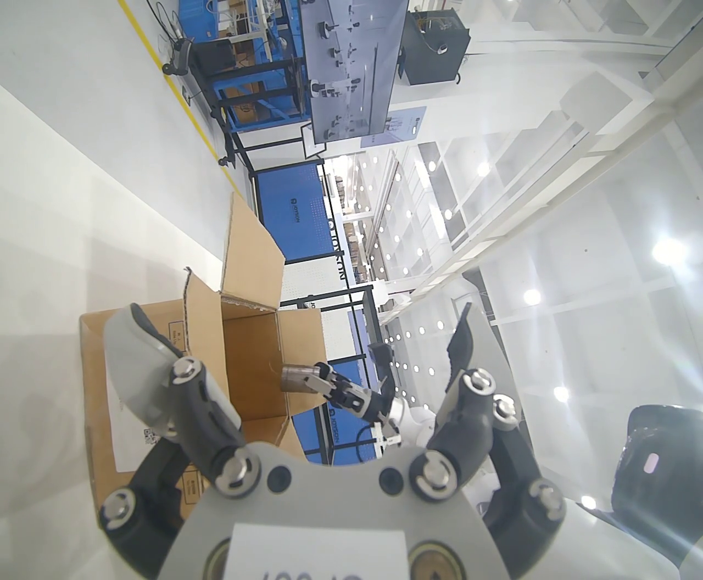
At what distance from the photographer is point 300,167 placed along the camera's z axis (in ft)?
12.137

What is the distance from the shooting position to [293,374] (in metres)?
0.501

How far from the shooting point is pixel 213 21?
2.017 m

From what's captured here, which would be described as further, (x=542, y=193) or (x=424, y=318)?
(x=424, y=318)

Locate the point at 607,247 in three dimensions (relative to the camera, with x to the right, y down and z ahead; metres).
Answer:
(4.106, -0.714, 3.716)

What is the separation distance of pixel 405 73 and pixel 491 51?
3.404ft

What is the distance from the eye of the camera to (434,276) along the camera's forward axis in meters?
5.717

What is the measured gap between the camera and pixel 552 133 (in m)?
3.686

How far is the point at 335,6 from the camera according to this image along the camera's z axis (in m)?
1.700

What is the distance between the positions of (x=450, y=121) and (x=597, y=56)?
198.4cm

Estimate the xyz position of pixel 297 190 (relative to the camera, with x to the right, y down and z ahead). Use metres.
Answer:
(-0.534, -1.436, 3.627)

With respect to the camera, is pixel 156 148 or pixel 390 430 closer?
pixel 390 430

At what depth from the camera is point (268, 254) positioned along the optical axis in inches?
16.65

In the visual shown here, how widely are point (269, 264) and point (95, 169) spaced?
26.2cm

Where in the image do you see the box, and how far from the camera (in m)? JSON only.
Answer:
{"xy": [248, 340], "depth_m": 0.565}

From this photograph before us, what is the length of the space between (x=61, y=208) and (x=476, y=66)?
4.353m

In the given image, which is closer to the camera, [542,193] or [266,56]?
[266,56]

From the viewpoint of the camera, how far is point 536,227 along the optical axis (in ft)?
14.145
